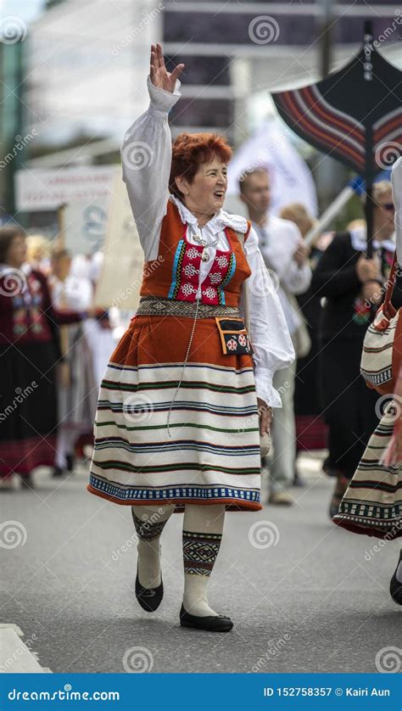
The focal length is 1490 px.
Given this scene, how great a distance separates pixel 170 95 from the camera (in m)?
5.32

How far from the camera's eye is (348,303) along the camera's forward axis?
339 inches

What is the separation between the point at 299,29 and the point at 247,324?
4425 cm

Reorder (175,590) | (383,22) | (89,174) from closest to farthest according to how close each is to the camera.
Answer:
(175,590) < (89,174) < (383,22)

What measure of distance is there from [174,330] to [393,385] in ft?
3.02

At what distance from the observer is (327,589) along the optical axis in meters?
6.42

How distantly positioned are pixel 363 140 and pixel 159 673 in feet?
12.6

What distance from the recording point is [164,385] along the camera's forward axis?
5465 mm

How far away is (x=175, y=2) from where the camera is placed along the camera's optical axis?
169 feet

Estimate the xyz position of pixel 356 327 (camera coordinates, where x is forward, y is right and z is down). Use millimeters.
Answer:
(8680, 908, -166)

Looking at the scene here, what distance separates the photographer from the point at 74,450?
505 inches

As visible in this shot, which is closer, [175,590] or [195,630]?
[195,630]

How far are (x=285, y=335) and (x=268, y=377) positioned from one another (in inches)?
7.7

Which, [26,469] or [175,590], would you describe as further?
[26,469]

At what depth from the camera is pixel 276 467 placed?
10.5 m

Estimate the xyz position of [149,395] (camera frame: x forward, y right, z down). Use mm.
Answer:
(5445, -188, 148)

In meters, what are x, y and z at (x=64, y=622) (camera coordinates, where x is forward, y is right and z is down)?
(5.48, -0.50, 0.98)

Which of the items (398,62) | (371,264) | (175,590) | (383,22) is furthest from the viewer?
(383,22)

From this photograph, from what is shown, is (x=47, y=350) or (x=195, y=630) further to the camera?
(x=47, y=350)

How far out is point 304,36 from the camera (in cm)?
4825

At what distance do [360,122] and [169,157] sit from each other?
239cm

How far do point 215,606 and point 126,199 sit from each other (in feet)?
22.3

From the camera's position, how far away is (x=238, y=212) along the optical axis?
10.8 m
